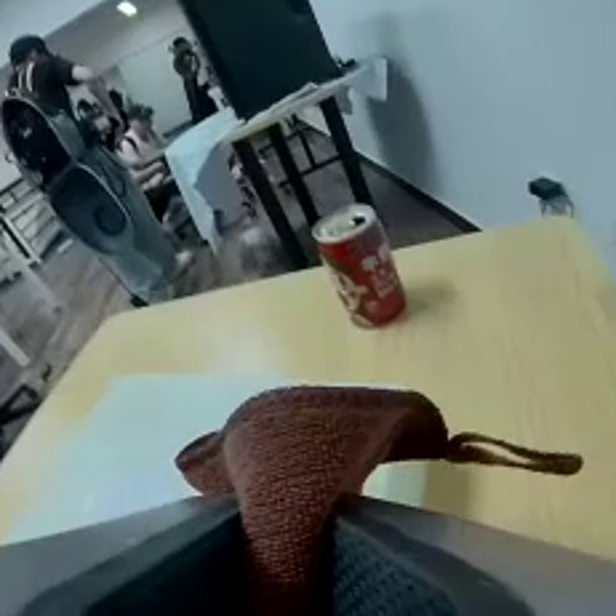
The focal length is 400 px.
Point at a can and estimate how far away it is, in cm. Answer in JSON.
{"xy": [353, 241], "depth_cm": 28.6}
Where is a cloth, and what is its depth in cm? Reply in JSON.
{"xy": [294, 452], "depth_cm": 9.2}
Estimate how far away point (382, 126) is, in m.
2.003
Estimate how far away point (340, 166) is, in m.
2.910
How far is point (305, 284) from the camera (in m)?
0.430
